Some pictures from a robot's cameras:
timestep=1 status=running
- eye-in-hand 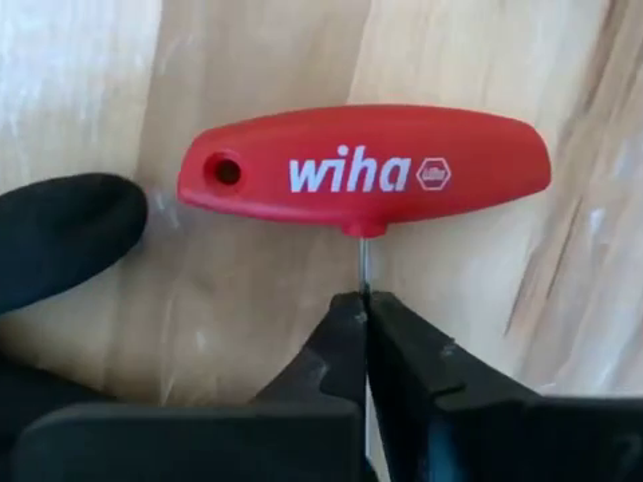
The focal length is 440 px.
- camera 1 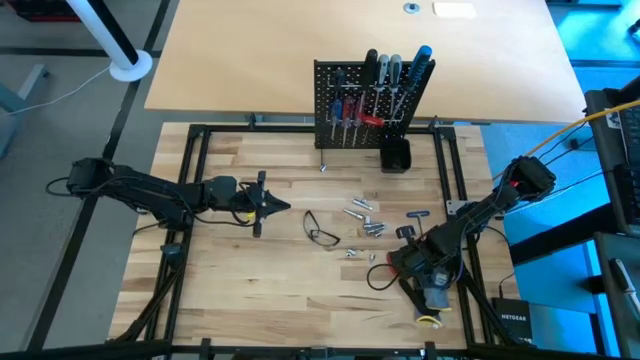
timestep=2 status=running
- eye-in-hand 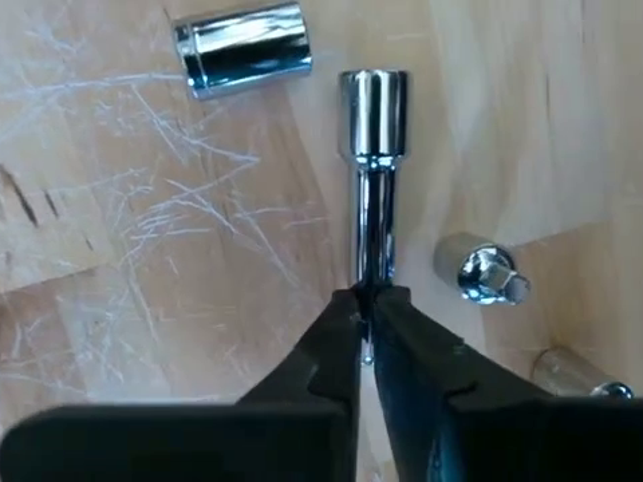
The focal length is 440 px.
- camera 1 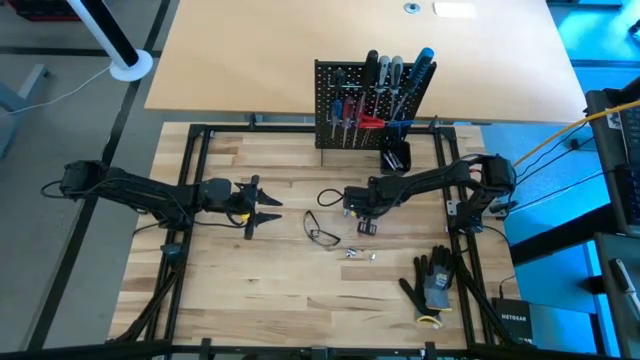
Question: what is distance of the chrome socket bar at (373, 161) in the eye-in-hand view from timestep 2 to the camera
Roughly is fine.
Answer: 99 mm

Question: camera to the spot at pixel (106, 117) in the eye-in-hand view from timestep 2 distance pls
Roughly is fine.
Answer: 97 mm

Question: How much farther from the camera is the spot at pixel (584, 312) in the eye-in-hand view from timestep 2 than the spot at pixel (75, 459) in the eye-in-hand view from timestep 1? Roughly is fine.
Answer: 93 mm

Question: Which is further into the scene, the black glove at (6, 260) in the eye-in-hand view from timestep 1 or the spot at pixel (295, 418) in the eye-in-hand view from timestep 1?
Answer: the black glove at (6, 260) in the eye-in-hand view from timestep 1

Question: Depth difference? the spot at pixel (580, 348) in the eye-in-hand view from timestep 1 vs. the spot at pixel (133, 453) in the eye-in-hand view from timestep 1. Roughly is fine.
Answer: 69 mm

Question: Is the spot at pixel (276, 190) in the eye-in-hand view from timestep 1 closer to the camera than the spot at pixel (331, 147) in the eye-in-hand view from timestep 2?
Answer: yes

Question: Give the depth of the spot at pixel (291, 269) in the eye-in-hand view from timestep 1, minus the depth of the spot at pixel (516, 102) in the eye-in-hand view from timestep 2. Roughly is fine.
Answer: -21 mm

